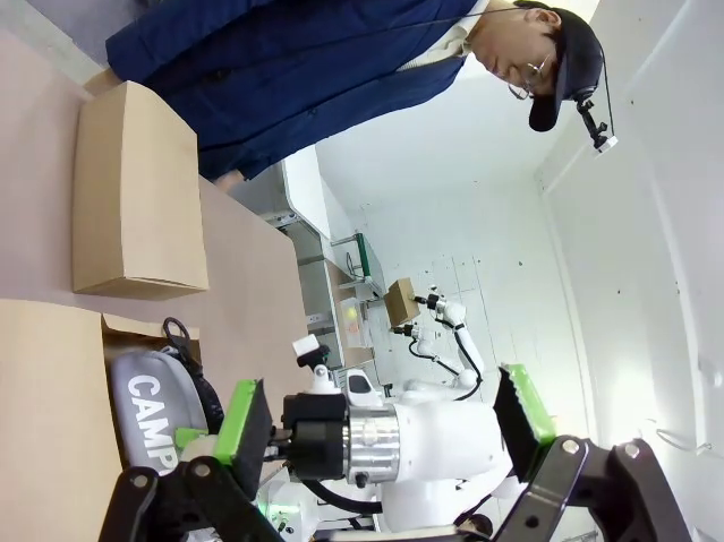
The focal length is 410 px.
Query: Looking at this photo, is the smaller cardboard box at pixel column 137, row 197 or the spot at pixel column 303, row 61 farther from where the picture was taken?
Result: spot at pixel column 303, row 61
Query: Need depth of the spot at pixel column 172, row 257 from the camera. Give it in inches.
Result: 17.5
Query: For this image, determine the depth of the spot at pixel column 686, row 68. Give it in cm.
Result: 131.9
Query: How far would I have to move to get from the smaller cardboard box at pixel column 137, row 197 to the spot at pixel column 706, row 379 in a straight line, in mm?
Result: 2342
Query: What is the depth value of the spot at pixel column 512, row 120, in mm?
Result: 2870
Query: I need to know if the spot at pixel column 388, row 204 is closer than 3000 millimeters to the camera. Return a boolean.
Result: False
